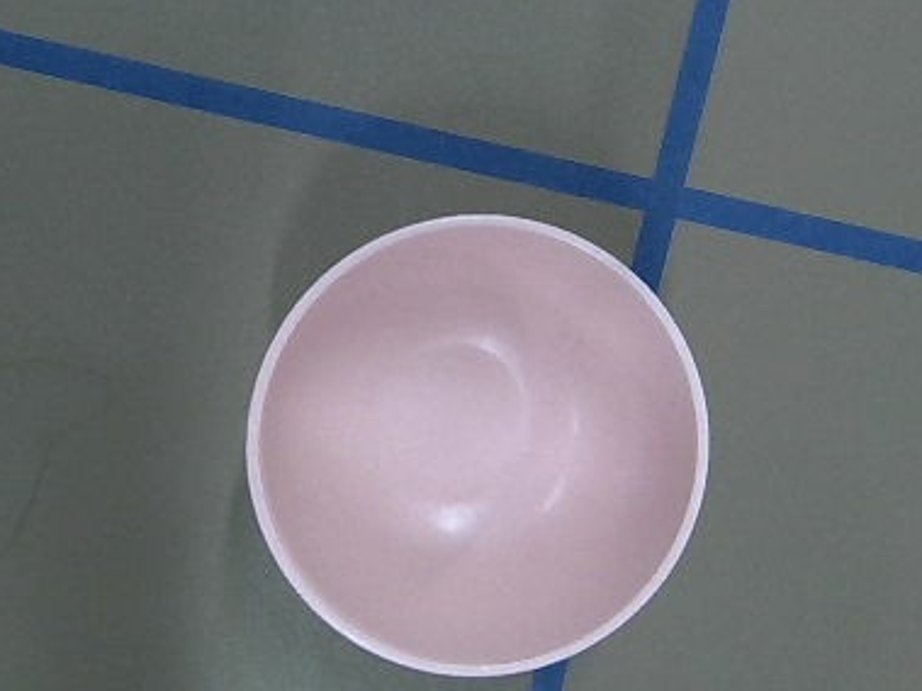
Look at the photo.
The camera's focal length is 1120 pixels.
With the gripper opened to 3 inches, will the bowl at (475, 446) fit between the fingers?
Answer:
No
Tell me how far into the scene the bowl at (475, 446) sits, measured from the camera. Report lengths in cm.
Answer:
34.9 centimetres
